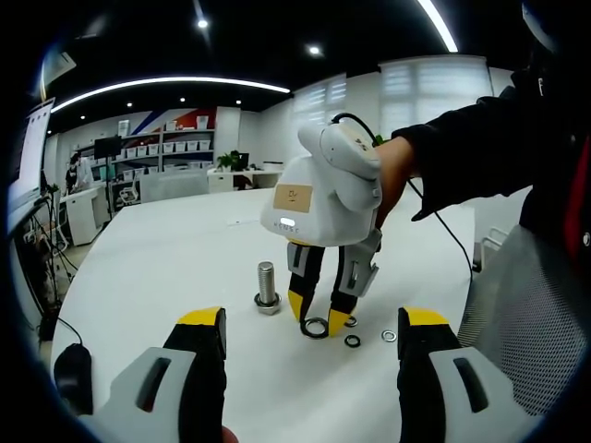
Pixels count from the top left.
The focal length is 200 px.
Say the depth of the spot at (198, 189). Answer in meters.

1.013

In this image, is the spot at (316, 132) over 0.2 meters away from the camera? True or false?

False.

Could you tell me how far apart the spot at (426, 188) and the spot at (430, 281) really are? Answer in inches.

8.9

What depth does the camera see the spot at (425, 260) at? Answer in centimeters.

38.8

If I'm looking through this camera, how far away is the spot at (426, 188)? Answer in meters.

0.177

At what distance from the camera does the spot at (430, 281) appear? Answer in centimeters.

30.7

